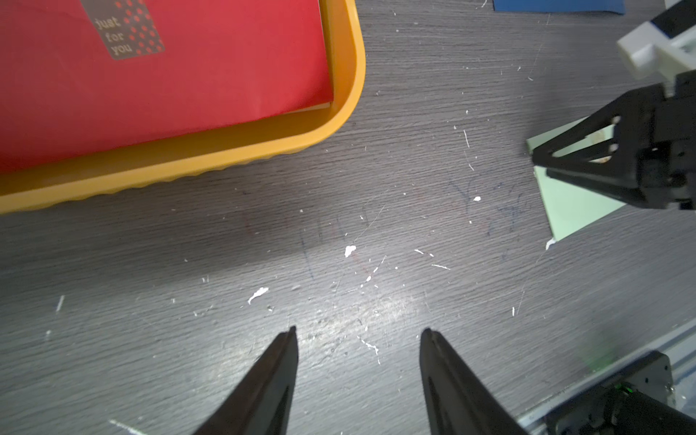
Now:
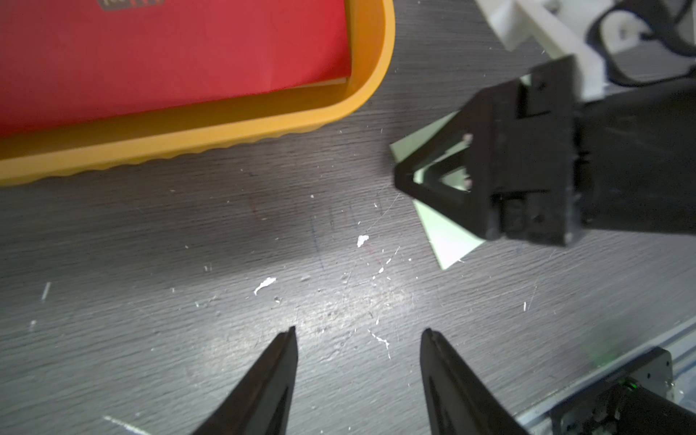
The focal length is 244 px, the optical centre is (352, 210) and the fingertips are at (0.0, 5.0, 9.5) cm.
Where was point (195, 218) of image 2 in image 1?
[193, 234]
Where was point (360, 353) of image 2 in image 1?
[350, 359]
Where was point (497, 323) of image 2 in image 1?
[485, 328]
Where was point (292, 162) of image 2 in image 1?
[282, 180]
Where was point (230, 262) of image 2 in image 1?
[225, 273]
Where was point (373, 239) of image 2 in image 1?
[360, 249]
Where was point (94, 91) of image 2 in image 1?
[104, 127]
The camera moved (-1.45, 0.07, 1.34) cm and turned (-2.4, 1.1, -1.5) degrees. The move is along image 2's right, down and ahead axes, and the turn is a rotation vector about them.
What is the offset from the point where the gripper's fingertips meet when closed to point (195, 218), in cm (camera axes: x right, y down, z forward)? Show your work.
Same point in image 1: (193, 234)
Lens distortion: small
Corrected for the turn = (193, 234) rotated by (2.4, -1.1, 1.5) degrees = (186, 220)
Shift in x = 186 - 195 = -9 px, too small to triangulate
Depth: about 15.4 cm
Right of the camera = (x - centre x) * depth / focal length = (195 - 352) * 15.4 / 244 = -9.9 cm
Down from the camera = (y - centre y) * depth / focal length = (218 - 210) * 15.4 / 244 = 0.5 cm
Offset = (right, down, depth) - fingertips = (-9.9, 0.5, 15.4) - (0.0, 5.0, 9.5) = (-9.9, -4.5, 5.9) cm
Is that point where the fingertips would close? no
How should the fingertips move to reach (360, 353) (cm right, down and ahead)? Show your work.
Same point in image 1: (350, 359)
Lens distortion: small
Corrected for the turn = (350, 359) rotated by (2.4, -1.1, 1.5) degrees = (342, 345)
Shift in x = 342 - 360 = -18 px
Pixels from centre = 342 - 352 = -10 px
Depth = (focal length * move right - pixels from centre * move ahead) / shift = (244 * (-1.45) - (-10) * 1.34) / (-18) = (-353.8 - (-13.4)) / (-18) = -340.4 / (-18) = 18.9 cm
Right of the camera: about 0.6 cm
Down from the camera: about 10.4 cm
Offset = (right, down, depth) - fingertips = (0.6, 10.4, 18.9) - (0.0, 5.0, 9.5) = (0.6, 5.4, 9.4) cm
Is that point where the fingertips would close? no
